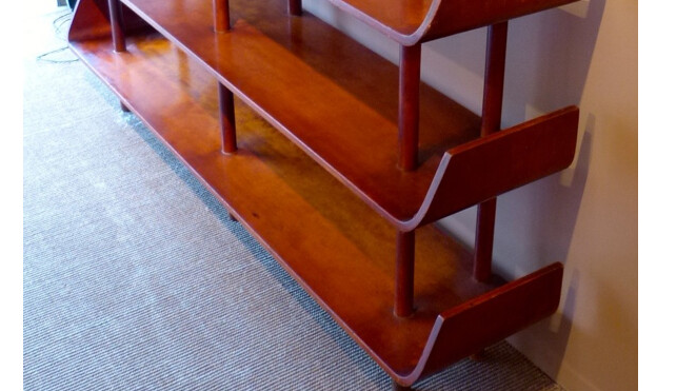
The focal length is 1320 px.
Tell me the distance from the camera to the middle shelf at <309, 74>. approx. 9.1 feet
Range to the vertical wooden dowel at <408, 113>? approx. 7.8 feet
Pick the nearer of the spot at pixel <417, 319> and the spot at pixel <250, 31>. the spot at pixel <417, 319>
Can you tell how far the wooden shelving unit at <279, 60> is from the camera? approx. 9.4 feet
Depth-wise, which is further back, the spot at pixel <201, 215> or the spot at pixel <494, 88>? the spot at pixel <201, 215>
